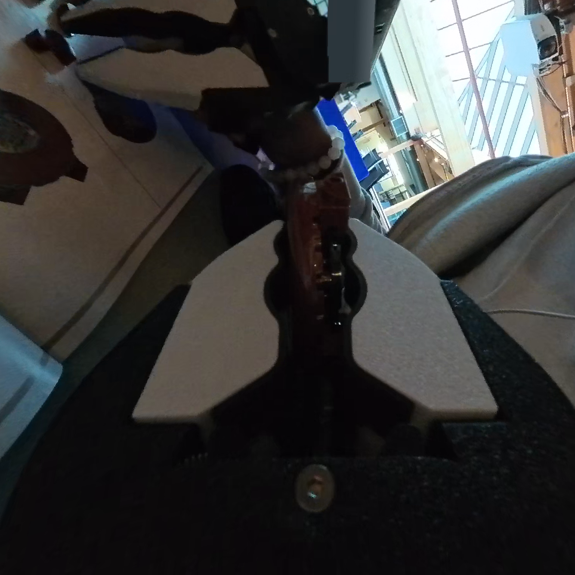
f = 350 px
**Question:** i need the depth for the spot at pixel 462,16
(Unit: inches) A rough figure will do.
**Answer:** 171 inches

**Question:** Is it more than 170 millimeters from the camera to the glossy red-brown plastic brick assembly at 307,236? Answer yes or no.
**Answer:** no

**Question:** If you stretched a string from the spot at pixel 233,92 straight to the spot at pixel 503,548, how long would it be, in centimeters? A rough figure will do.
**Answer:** 20 centimeters

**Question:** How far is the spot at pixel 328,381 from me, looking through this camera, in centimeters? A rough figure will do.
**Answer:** 11 centimeters

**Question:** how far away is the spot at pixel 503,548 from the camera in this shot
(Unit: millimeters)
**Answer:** 46 millimeters

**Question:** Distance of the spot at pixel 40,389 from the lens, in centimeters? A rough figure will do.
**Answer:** 11 centimeters

